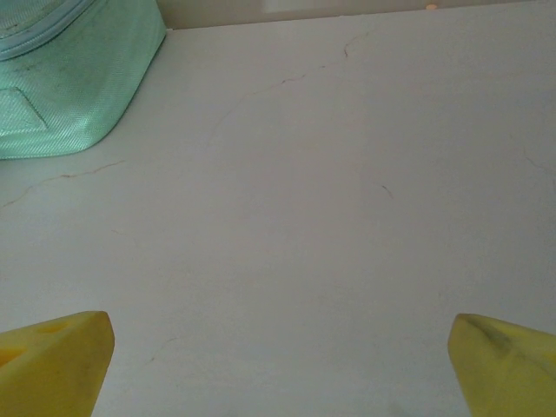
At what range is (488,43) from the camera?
0.292 metres

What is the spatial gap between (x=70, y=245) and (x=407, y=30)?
1.105 ft

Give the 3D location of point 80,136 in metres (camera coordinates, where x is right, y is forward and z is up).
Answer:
(-0.150, 0.259, 0.055)

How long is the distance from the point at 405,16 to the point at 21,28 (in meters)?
0.326

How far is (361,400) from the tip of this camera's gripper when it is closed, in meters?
0.074

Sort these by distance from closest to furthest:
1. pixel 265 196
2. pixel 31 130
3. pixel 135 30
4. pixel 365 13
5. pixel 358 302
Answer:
1. pixel 358 302
2. pixel 265 196
3. pixel 31 130
4. pixel 135 30
5. pixel 365 13

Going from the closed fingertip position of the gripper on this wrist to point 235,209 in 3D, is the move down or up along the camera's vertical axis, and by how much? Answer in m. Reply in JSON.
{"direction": "up", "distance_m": 0.033}

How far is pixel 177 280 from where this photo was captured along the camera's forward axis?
0.612ft

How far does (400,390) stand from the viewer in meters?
0.141

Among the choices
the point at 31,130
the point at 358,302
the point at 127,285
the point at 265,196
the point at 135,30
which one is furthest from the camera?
the point at 135,30

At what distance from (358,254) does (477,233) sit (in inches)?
2.57

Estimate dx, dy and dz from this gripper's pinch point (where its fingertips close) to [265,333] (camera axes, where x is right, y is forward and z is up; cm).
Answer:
(-0.7, 6.9, -2.6)

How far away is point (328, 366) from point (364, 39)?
0.293m

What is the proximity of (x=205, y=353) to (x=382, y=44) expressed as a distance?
11.68 inches

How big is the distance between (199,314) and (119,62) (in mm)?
226

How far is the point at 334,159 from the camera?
22.9 centimetres

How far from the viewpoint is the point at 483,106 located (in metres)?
0.244

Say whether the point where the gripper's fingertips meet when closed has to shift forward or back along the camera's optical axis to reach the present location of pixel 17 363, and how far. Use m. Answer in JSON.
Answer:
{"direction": "back", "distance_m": 0.029}

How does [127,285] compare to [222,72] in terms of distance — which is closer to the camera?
[127,285]

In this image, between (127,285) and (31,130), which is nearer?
(127,285)

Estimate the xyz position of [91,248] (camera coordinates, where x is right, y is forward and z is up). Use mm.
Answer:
(-113, 208, -24)

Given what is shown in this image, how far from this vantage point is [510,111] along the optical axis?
237mm

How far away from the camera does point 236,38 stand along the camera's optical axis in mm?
355

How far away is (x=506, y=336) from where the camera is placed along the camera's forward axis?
75mm

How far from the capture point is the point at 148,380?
0.156 meters

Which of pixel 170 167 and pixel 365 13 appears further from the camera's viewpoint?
pixel 365 13

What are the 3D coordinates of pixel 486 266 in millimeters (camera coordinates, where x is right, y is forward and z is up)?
(106, 171, -29)
